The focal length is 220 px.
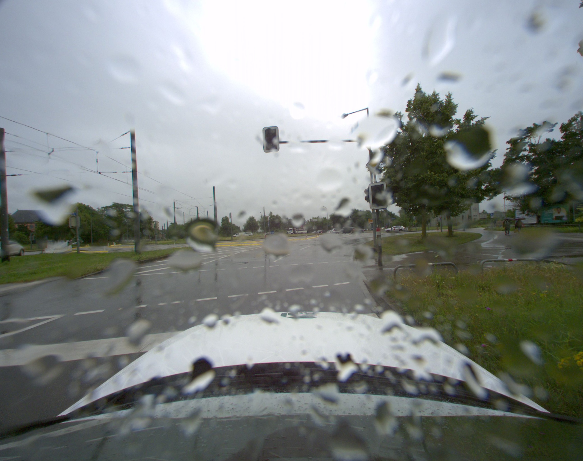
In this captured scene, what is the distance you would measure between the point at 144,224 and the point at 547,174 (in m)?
96.5

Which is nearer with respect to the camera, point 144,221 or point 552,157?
point 552,157

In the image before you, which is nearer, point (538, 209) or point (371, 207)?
point (371, 207)

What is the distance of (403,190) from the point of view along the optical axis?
16632 millimetres

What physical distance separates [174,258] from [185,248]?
5318 mm

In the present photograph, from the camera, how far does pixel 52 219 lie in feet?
168

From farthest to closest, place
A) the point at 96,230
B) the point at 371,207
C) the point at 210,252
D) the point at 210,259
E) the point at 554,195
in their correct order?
1. the point at 96,230
2. the point at 554,195
3. the point at 210,252
4. the point at 210,259
5. the point at 371,207

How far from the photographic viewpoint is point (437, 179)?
14.1 metres

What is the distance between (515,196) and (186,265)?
163 ft

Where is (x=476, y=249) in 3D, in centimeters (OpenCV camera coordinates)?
(943, 103, 1140)

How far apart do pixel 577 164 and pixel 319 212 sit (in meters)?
37.9

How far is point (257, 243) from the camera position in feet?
72.5

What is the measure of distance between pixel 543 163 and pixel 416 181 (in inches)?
1421

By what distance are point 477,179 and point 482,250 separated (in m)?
16.7

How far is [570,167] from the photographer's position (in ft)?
100

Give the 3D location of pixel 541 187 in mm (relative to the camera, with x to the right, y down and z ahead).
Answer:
(36392, -6107, 32264)

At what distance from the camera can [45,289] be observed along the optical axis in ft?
20.4

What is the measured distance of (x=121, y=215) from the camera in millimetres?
70899

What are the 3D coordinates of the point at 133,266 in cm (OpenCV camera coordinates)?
(-731, 165, 983)

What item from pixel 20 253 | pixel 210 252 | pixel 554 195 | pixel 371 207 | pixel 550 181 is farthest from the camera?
pixel 550 181

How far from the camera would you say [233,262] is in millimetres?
10104

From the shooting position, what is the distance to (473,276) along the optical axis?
4.75 meters

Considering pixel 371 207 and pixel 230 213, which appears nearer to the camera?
pixel 371 207
